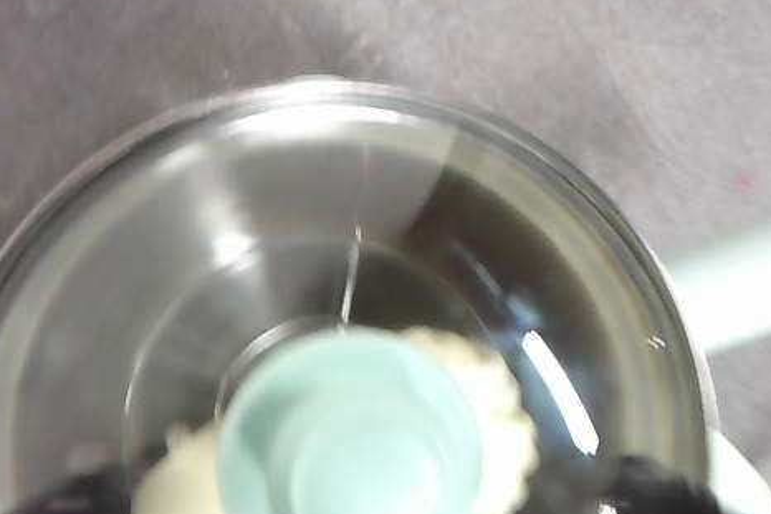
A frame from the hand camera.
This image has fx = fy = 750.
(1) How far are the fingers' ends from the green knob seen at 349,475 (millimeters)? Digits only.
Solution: 14
